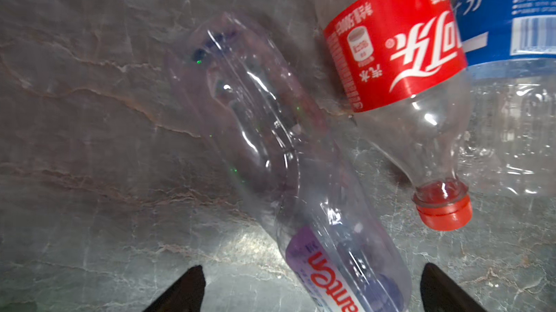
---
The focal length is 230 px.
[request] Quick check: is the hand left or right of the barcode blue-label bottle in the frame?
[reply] left
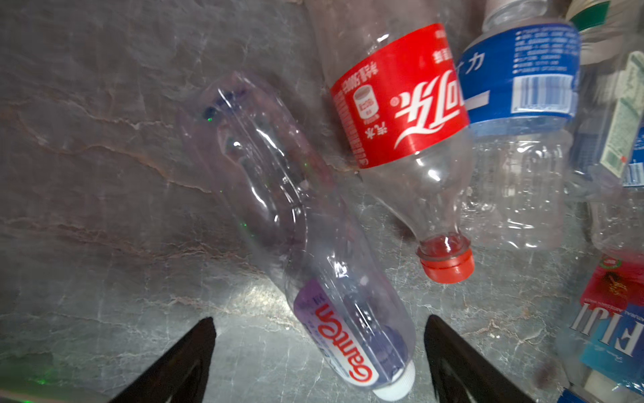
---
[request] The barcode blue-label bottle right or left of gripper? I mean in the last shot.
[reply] right
